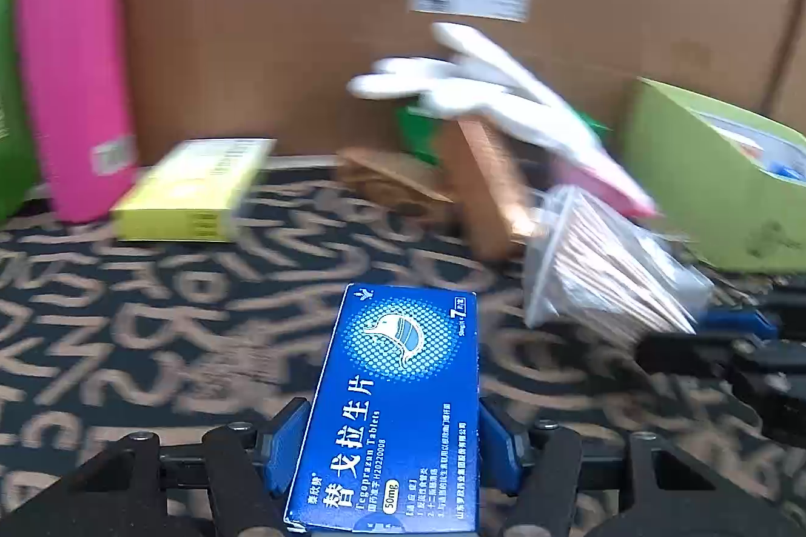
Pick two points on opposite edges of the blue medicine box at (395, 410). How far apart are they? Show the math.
True size: about 5.1 cm
Edges: (312, 405), (478, 415)
Size in pixels = sqrt((478 - 312)^2 + (415 - 405)^2) = 166 px
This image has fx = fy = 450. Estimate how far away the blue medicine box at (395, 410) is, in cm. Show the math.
Distance = focal length * true size / size in pixels = 450 * 5.1 / 166 = 13.8 cm
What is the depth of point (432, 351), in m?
0.153
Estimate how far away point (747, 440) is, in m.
0.167
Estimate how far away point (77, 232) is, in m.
0.233
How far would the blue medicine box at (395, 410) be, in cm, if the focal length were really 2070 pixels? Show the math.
Distance = focal length * true size / size in pixels = 2070 * 5.1 / 166 = 63.6 cm
